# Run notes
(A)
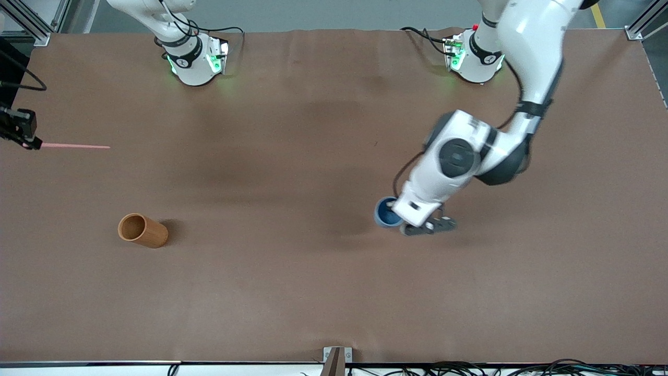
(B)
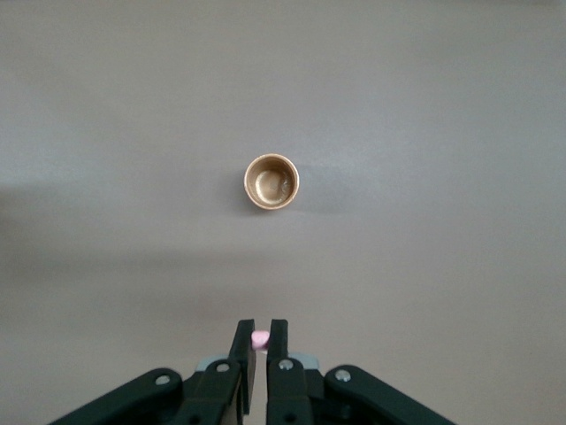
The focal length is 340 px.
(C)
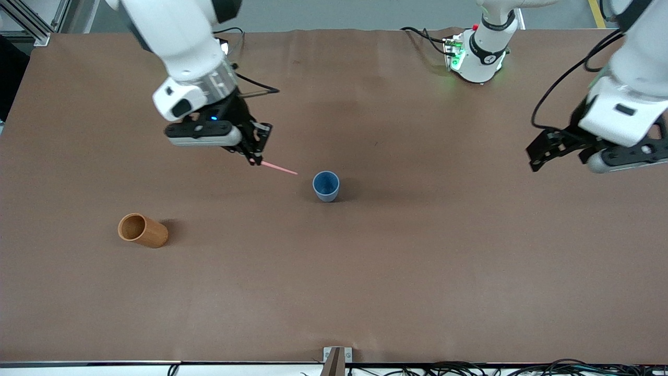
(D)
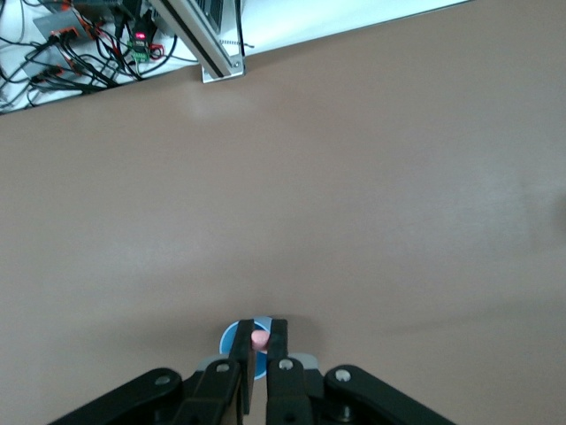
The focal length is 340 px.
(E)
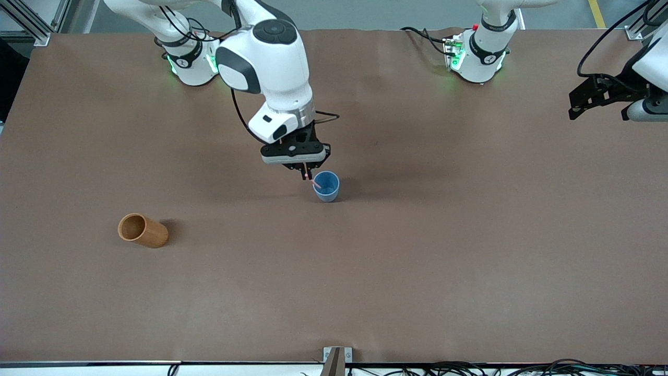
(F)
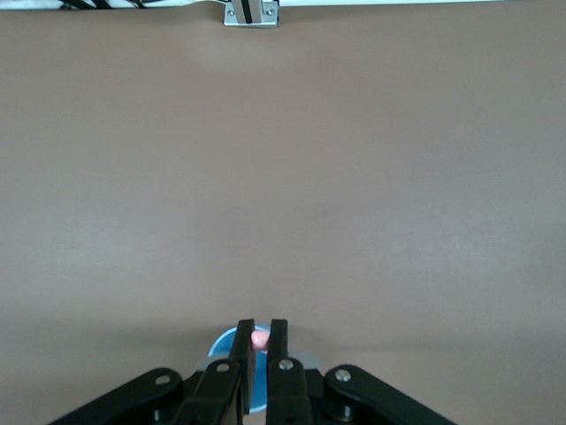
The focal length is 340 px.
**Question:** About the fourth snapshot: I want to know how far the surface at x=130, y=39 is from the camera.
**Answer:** 65.5 centimetres

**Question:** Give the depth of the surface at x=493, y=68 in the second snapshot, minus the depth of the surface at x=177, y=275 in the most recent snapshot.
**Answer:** 17.3 centimetres

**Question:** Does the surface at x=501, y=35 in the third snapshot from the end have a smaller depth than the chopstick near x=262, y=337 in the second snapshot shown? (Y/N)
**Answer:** N

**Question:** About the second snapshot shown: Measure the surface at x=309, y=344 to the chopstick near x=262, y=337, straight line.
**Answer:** 52.2 centimetres

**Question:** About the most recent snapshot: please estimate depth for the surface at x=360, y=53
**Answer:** 49.3 centimetres

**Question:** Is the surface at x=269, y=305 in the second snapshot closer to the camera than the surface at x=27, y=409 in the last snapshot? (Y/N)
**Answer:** N

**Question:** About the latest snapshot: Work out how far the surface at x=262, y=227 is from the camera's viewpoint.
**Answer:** 45.1 centimetres

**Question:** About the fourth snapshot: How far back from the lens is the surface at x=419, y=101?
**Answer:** 55.2 centimetres

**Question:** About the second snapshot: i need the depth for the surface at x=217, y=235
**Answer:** 62.2 centimetres

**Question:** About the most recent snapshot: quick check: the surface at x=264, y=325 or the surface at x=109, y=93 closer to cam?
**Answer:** The surface at x=264, y=325

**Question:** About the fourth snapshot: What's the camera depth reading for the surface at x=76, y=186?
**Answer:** 67.3 centimetres

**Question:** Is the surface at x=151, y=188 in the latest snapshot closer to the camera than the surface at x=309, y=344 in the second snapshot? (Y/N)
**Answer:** Y

